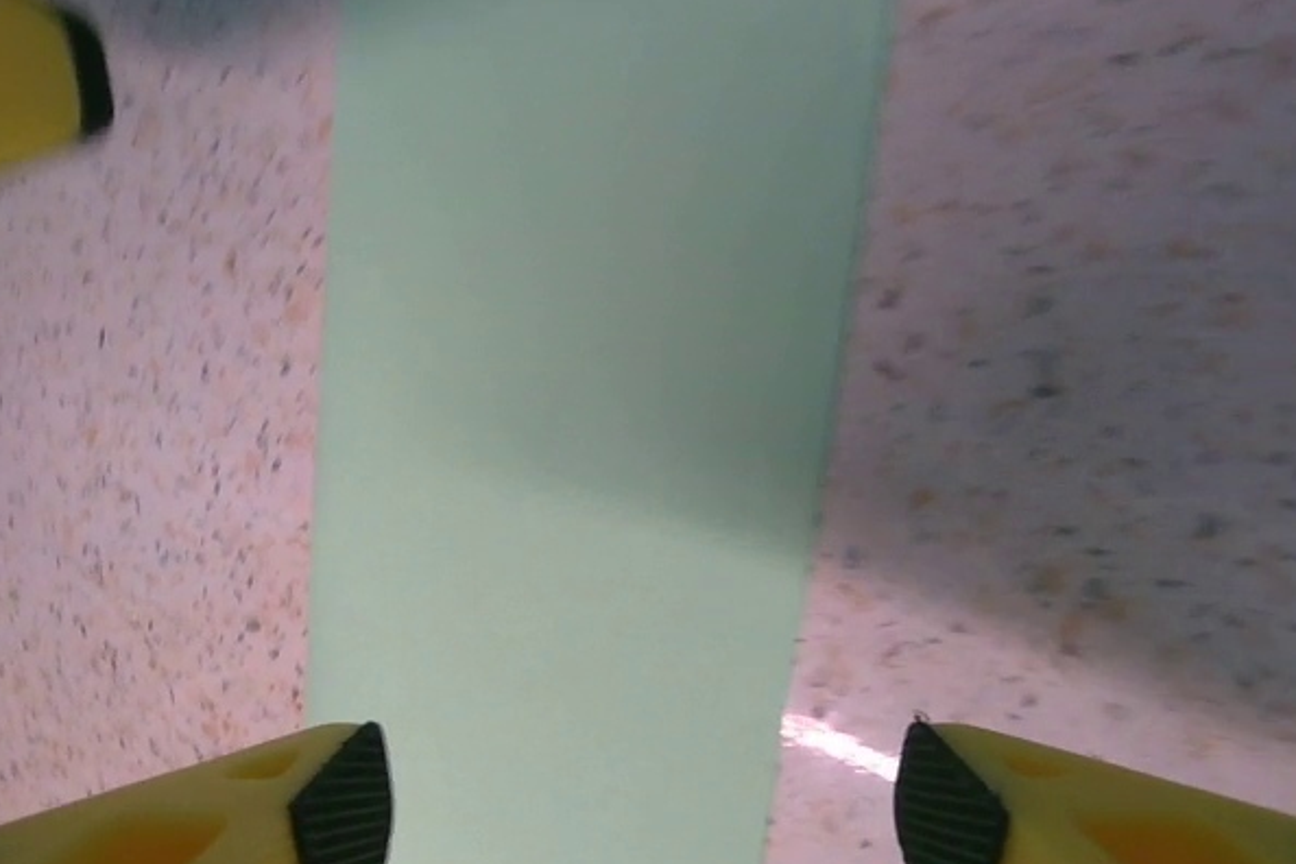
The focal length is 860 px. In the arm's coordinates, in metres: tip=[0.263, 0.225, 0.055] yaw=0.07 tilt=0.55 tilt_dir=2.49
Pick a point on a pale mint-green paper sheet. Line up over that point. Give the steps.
Pale mint-green paper sheet: pixel (607, 118)
Where the gripper would land: (768, 635)
Offset right in the image ~ -0.027 m
Offset up in the image ~ 0.083 m
Image right, in the arm's axes = (cos(yaw), sin(yaw)) = (cos(0.07), sin(0.07)) = (0.998, 0.070)
Image up, in the arm's axes = (-sin(yaw), cos(yaw)) = (-0.070, 0.998)
Move = offset right * image right + offset up * image up = -0.027 * (0.998, 0.070) + 0.083 * (-0.070, 0.998) = (-0.033, 0.081) m
Target = tip + move = (0.263, 0.225) + (-0.033, 0.081) = (0.230, 0.306) m
Distance to move = sqrt((-0.033)**2 + 0.081**2) = 0.087 m
Lined up before the move (within 0.02 m)? 0.087 >= 0.02, so no
